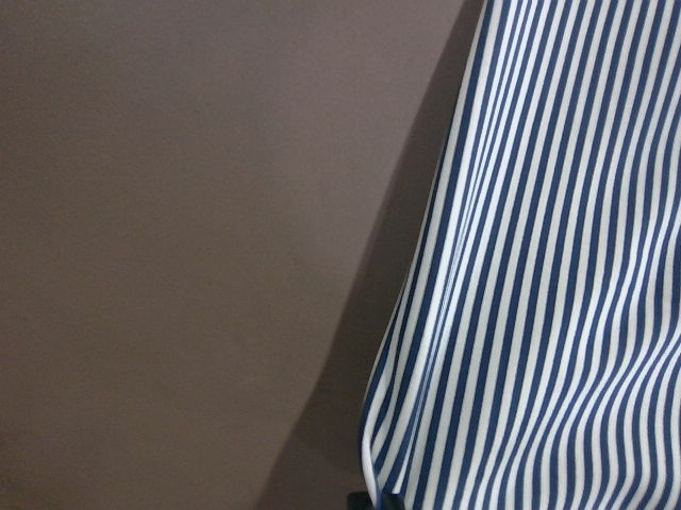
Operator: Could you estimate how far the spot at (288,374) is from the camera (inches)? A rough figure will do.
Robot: 8 in
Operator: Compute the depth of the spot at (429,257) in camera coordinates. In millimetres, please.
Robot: 194 mm
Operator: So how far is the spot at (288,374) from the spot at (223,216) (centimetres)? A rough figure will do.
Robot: 7 cm
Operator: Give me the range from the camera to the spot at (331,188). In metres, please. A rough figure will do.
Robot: 0.20 m
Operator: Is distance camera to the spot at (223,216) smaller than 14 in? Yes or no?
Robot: Yes
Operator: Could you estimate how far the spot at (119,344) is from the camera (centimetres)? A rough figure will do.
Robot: 20 cm
